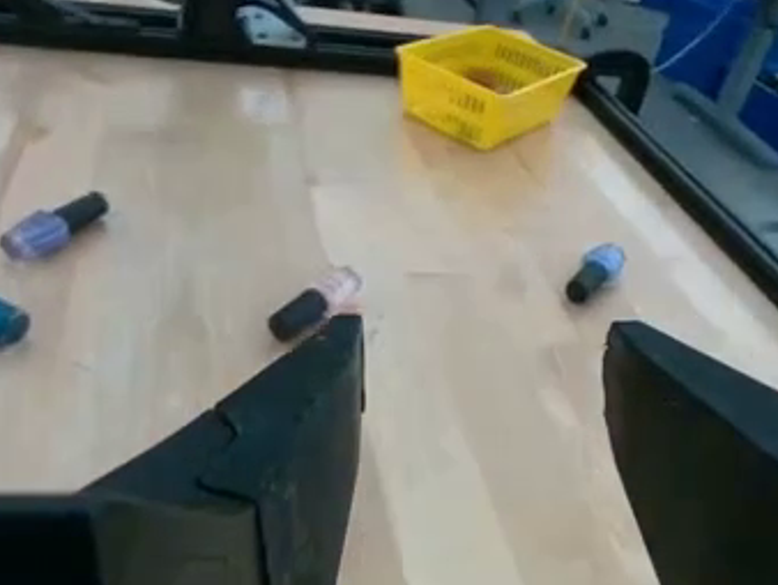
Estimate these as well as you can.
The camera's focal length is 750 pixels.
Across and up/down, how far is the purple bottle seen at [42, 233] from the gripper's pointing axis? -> 205 millimeters to the left, then 90 millimeters down
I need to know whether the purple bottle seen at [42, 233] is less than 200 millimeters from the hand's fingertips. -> no
